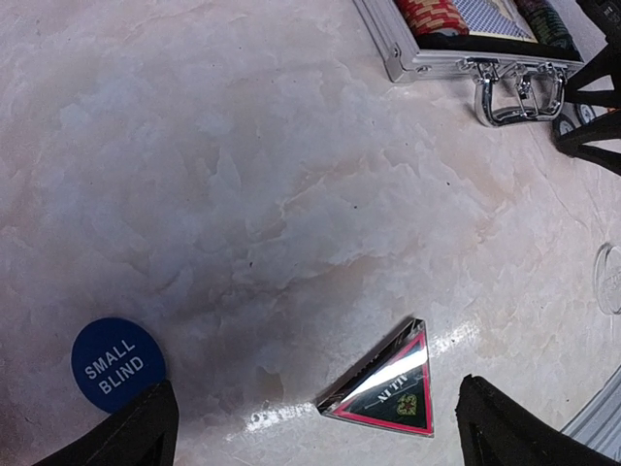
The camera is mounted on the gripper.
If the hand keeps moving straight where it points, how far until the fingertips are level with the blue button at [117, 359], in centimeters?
Approx. 3.3cm

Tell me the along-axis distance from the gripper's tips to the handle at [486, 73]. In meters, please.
Approx. 0.140m

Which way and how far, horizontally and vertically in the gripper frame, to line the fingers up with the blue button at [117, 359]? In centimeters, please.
Left: 9.1cm, then down: 2.5cm

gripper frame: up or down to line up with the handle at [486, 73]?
Up

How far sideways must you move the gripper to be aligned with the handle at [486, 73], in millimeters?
Right: 108mm

